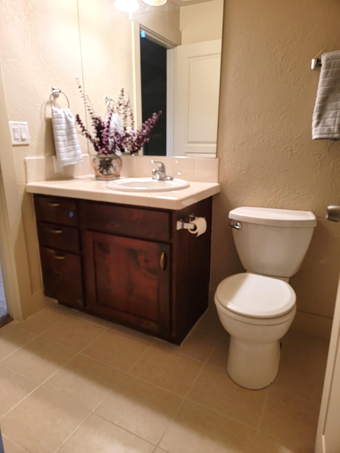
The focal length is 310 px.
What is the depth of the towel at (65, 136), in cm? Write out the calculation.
Endpoints: (53, 106), (65, 166)
Real size: about 40.6 cm
Apparent size = sqrt((65 - 53)^2 + (166 - 106)^2) = 61 px
Depth = focal length * real size / apparent size = 310 * 40.6 / 61 = 206.3 cm
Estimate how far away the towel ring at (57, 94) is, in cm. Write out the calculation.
Endpoints: (52, 86), (69, 108)
Real size: about 18.2 cm
Apparent size = sqrt((69 - 52)^2 + (108 - 86)^2) = 28 px
Depth = focal length * real size / apparent size = 310 * 18.2 / 28 = 201.5 cm
